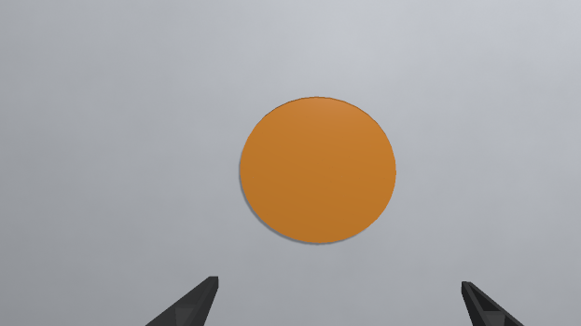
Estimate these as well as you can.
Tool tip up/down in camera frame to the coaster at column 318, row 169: Up.
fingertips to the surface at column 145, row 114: 169 millimeters.
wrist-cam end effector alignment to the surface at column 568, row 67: 138 millimeters to the right and 78 millimeters up.
